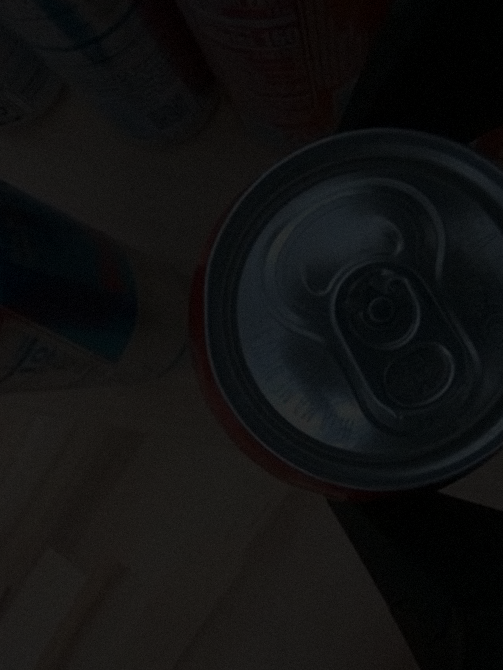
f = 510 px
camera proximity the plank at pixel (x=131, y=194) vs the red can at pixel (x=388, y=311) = red can
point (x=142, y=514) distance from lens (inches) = 14.7
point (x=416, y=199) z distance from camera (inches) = 3.0
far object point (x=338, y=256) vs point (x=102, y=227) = point (x=102, y=227)
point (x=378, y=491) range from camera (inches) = 3.0
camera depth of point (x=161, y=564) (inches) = 14.6
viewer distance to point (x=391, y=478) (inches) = 2.9
